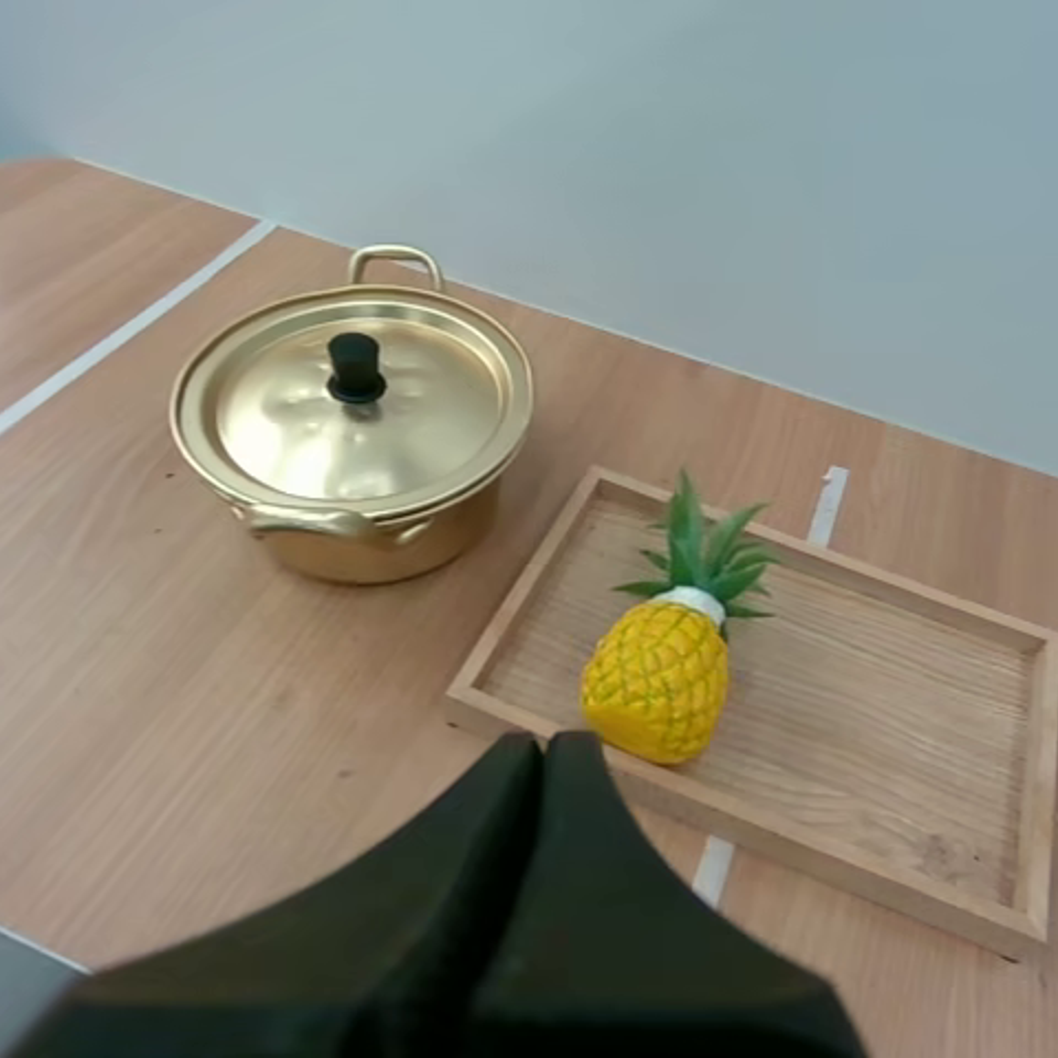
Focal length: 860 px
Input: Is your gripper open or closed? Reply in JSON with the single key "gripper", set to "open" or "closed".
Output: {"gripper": "closed"}
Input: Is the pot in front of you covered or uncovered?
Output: Covered
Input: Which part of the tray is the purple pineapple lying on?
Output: The pineapple is yellow, not purple; it's on the tray's left side.
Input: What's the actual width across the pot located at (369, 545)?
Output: 16.6 cm
